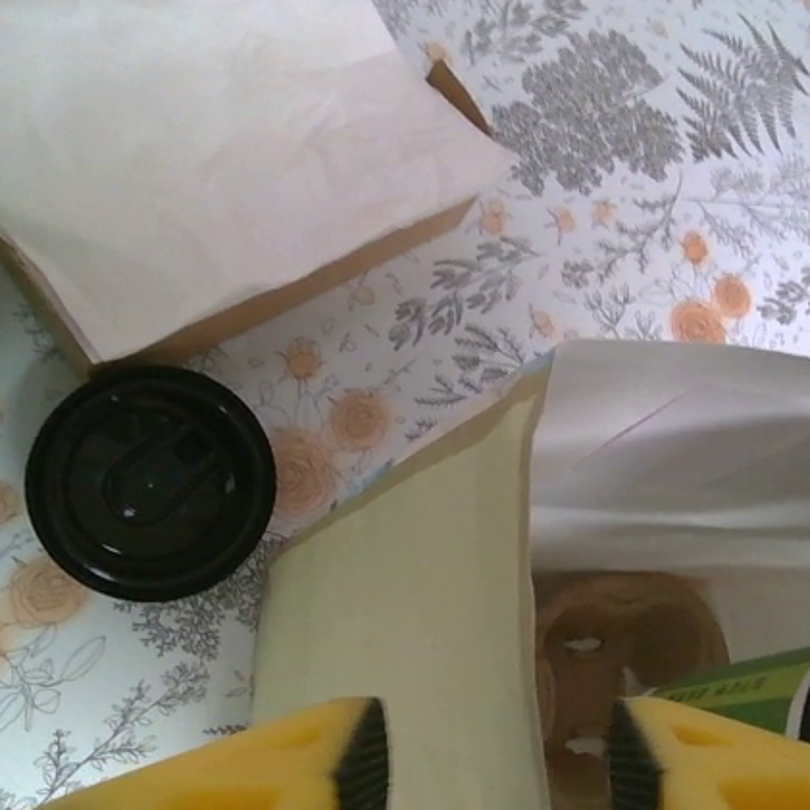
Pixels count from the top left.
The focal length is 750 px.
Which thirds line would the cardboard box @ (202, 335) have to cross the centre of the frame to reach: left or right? right
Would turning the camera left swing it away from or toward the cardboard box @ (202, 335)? toward
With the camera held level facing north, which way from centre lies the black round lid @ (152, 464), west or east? west
